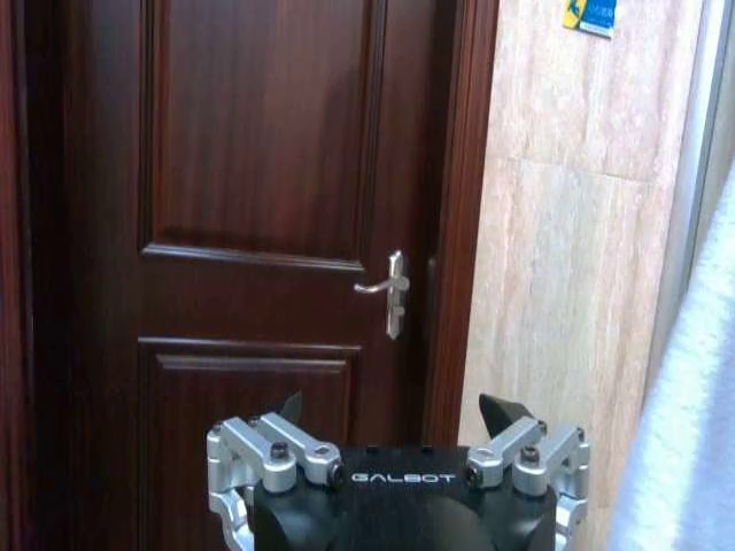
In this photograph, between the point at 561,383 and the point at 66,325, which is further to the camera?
the point at 561,383

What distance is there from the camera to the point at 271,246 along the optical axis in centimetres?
74.2

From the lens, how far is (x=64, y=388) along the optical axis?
665mm

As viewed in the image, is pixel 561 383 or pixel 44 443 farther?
pixel 561 383

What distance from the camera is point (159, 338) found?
2.309 ft

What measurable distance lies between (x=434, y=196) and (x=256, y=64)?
0.394m

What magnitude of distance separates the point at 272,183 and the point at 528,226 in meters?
0.521

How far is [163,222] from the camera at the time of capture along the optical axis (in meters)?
0.694

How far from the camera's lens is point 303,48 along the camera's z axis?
2.394ft

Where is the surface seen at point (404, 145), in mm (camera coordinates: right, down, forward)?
(65, -206, 787)

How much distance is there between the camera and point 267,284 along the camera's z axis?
742mm

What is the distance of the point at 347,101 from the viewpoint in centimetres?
75.6

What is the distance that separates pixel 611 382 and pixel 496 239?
0.388m

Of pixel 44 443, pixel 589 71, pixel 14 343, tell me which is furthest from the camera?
pixel 589 71

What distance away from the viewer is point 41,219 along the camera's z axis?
23.16 inches

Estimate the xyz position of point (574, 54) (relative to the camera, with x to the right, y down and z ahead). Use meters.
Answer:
(0.408, -0.337, 0.761)

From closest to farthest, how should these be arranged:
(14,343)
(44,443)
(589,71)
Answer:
(14,343), (44,443), (589,71)

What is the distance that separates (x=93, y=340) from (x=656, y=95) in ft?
3.930

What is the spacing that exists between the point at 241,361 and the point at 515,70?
2.262 ft

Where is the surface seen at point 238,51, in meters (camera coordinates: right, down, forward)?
(-0.255, -0.316, 0.703)

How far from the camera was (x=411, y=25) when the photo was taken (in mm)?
770

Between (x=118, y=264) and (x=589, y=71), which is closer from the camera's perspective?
(x=118, y=264)

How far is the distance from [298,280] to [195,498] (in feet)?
1.285
